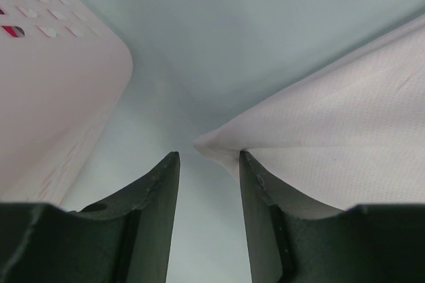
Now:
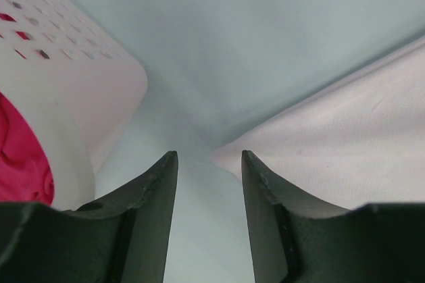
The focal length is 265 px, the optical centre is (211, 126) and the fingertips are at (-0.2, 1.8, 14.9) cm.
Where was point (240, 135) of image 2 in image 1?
[229, 119]
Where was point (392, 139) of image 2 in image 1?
[421, 128]
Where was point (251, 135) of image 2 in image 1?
[242, 120]
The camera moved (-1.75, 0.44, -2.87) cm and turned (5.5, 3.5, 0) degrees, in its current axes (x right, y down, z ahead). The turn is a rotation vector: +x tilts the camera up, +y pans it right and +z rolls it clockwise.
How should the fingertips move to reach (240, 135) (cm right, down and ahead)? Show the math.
Same point in image 1: (229, 119)
Lens distortion: small
With the camera's turn undone = (229, 119) rotated by (-5.5, -3.5, 0) degrees = (213, 144)
Parallax in x = 213 − 240 = -27 px
Pixels from centre = 213 − 211 = 2 px
Depth = (focal length × move right − pixels from centre × move ahead) ÷ parallax = (265 × (-1.75) − 2 × (-2.87)) ÷ (-27) = (-463.75 − (-5.74)) ÷ (-27) = -458.01 ÷ (-27) = 17.0 cm
Right of the camera = (x − centre x) × depth ÷ focal length = (240 − 211) × 17.0 ÷ 265 = 1.9 cm
Down from the camera = (y − centre y) × depth ÷ focal length = (135 − 126) × 17.0 ÷ 265 = 0.6 cm
Offset = (right, down, depth) − fingertips = (1.9, 0.6, 17.0) − (-0.2, 1.8, 14.9) = (2.1, -1.2, 2.1) cm
Is that point where the fingertips would close? no
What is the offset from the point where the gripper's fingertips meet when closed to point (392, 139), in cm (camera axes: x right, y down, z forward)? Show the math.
Same point in image 1: (421, 128)
Lens distortion: small
With the camera's turn undone = (421, 128) rotated by (-5.5, -3.5, 0) degrees = (397, 153)
Parallax in y = 153 − 139 = 14 px
Pixels from centre = 153 − 126 = 27 px
Depth = (focal length × move down − pixels from centre × move ahead) ÷ parallax = (265 × 0.44 − 27 × (-2.87)) ÷ 14 = (116.6 − (-77.49)) ÷ 14 = 194.09 ÷ 14 = 13.9 cm
Right of the camera = (x − centre x) × depth ÷ focal length = (392 − 211) × 13.9 ÷ 265 = 9.5 cm
Down from the camera = (y − centre y) × depth ÷ focal length = (139 − 126) × 13.9 ÷ 265 = 0.7 cm
Offset = (right, down, depth) − fingertips = (9.5, 0.7, 13.9) − (-0.2, 1.8, 14.9) = (9.7, -1.1, -1.0) cm
Is that point where the fingertips would close? no
